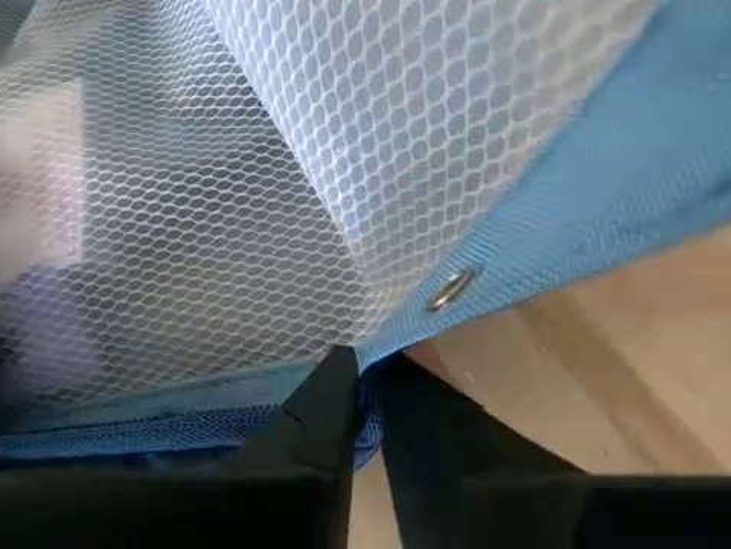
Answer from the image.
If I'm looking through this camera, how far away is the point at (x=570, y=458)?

roughly 13.8 cm

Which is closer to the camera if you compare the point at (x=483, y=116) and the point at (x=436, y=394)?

the point at (x=436, y=394)

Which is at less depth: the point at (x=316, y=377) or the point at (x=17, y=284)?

the point at (x=316, y=377)

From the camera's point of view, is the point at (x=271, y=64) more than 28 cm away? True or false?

false

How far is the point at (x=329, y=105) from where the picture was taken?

roughly 12.5 cm

